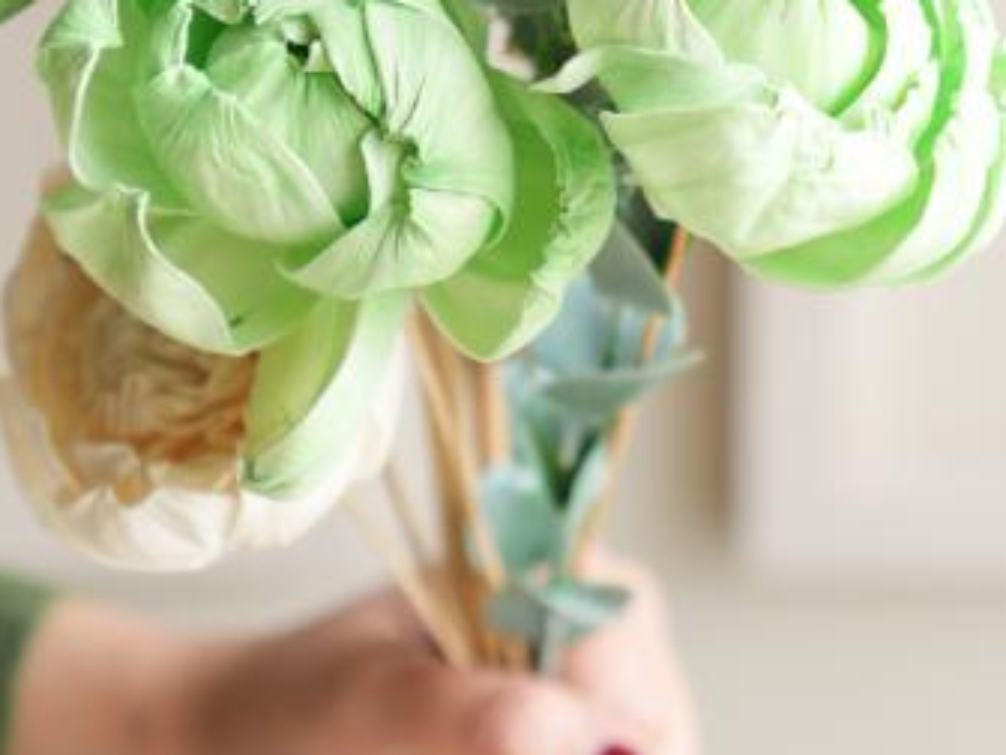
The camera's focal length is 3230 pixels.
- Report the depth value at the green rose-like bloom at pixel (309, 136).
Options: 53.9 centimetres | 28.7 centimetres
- 53.9 centimetres
